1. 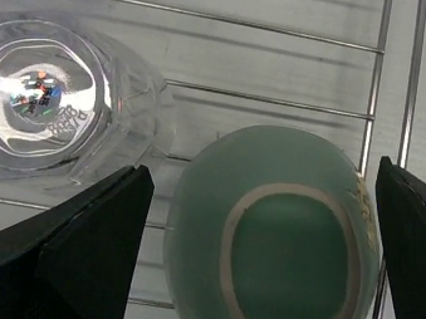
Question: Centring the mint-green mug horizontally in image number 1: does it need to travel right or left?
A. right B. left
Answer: B

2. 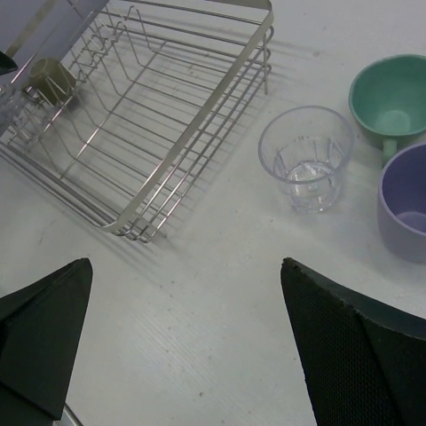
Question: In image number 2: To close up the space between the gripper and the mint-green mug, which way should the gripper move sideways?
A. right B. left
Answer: A

